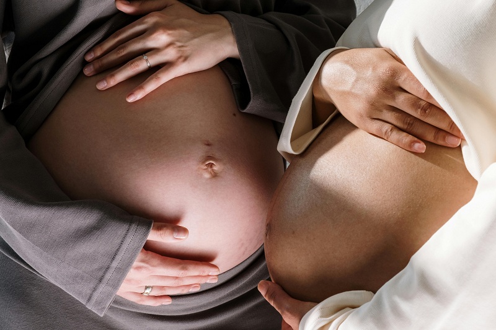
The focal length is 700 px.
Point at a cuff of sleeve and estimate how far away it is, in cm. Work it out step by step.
Position in the image: (303, 115)
Opposite edges: (288, 161), (328, 49)
Size in the image = √((328 - 288)² + (161 - 49)²) = 119 px
True size ≈ 13.0 cm
Distance from the camera = focal length · true size / size in the image = 700 · 13.0 / 119 = 76.5 cm
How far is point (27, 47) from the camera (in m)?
0.88
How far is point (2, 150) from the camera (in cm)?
79.7
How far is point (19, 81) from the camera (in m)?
0.87
